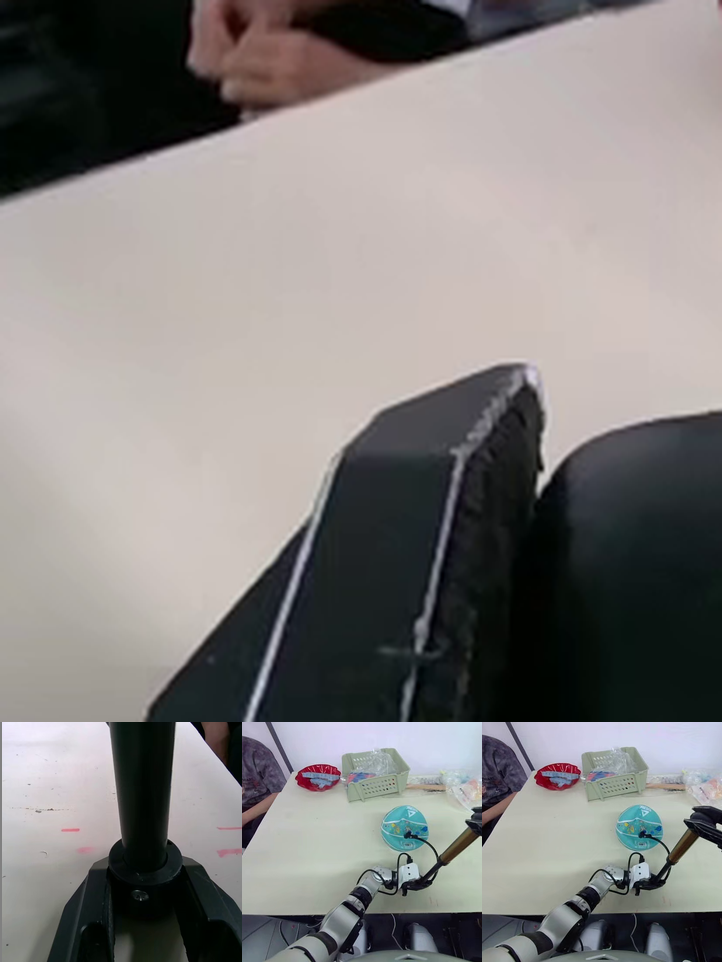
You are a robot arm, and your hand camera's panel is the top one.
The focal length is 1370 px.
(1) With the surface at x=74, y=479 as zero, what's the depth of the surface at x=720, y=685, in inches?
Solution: I'd say -20.3 inches.
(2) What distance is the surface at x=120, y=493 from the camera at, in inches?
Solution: Approximately 22.5 inches.
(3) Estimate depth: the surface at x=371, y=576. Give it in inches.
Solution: Close to 2.7 inches.
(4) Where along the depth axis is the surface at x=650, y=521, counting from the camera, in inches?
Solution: That's 3.1 inches.
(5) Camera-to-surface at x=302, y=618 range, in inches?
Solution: Roughly 2.7 inches from the viewpoint.
